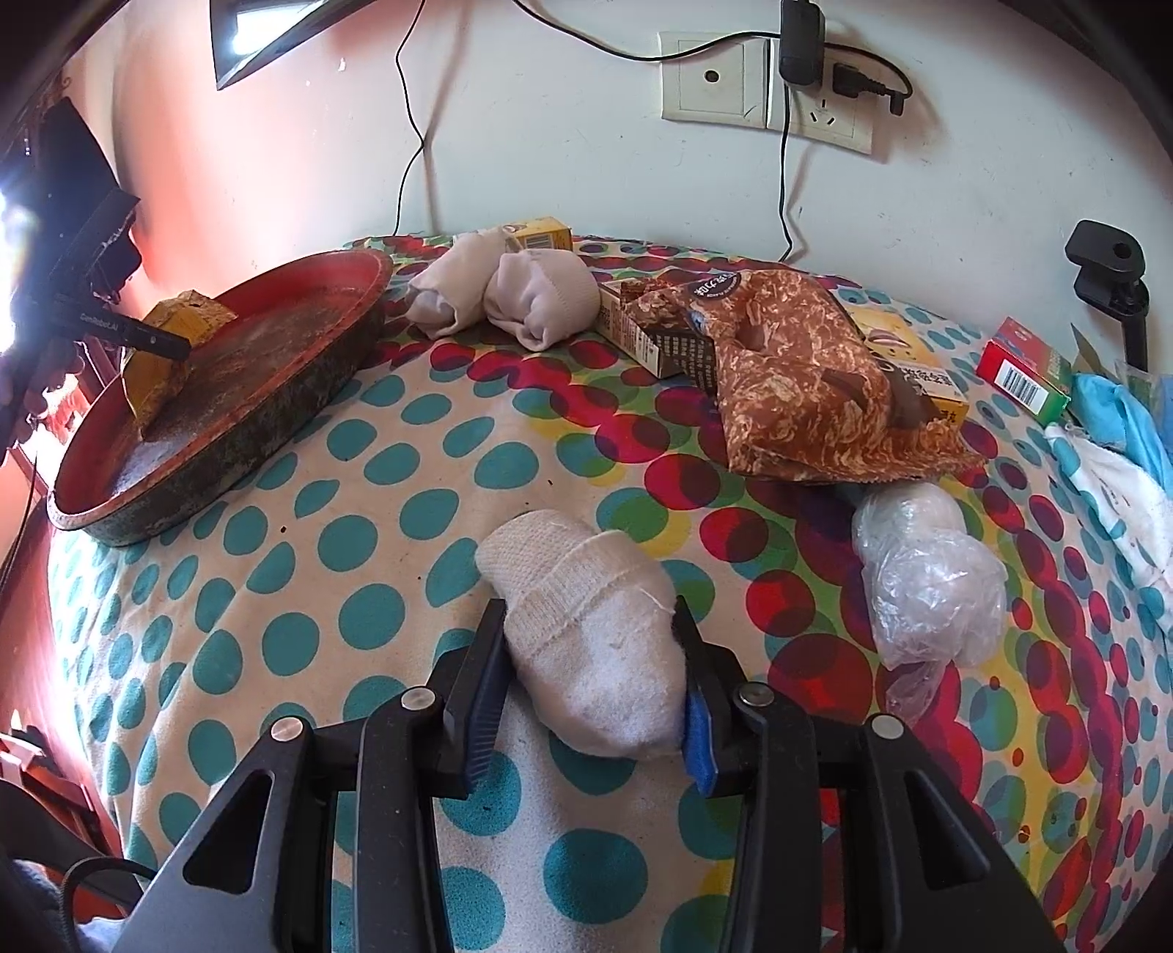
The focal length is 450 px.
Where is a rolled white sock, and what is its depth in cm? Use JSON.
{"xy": [594, 646], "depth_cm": 9.1}
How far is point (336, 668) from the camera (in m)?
0.12
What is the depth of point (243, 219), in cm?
50.1
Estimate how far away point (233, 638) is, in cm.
12.3
